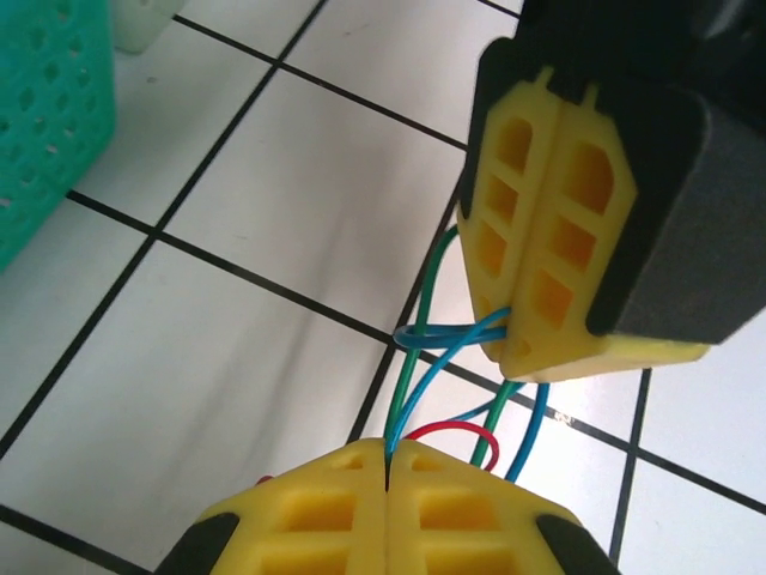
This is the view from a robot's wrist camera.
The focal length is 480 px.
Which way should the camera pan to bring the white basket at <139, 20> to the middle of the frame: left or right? left
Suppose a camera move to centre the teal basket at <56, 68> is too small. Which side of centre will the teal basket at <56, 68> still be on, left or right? left
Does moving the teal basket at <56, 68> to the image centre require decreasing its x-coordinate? no
